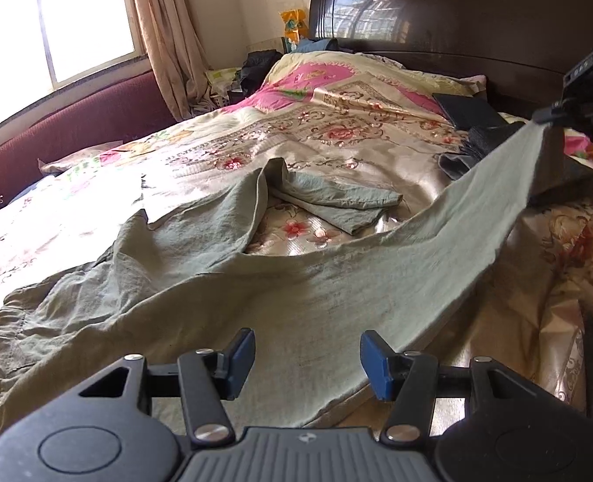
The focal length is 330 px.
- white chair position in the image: can't see any white chair
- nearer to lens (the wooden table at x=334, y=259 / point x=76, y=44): no wooden table visible
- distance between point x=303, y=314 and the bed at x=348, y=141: 0.499 metres
